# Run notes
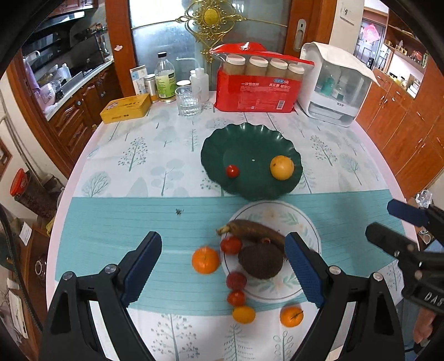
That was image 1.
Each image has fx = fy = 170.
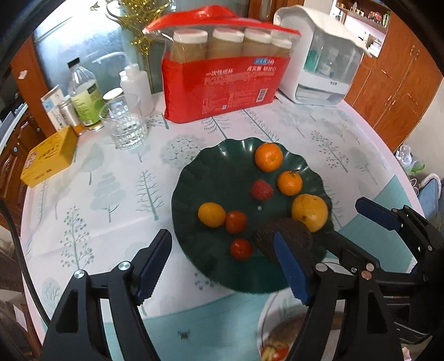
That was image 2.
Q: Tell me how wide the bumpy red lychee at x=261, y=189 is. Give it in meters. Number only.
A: 0.031
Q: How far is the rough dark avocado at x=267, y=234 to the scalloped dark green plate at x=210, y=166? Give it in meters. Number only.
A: 0.137
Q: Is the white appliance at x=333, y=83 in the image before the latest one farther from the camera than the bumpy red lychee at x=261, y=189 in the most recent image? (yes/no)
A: yes
